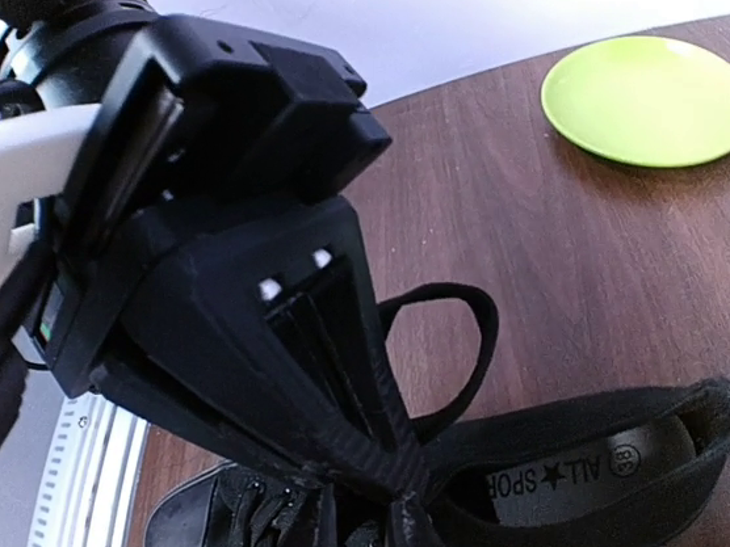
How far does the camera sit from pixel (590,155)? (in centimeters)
approx. 25.1 centimeters
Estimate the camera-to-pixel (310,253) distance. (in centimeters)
approx. 9.7 centimeters
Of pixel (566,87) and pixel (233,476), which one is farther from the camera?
pixel (566,87)
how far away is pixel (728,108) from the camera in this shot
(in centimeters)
approx. 20.9 centimeters
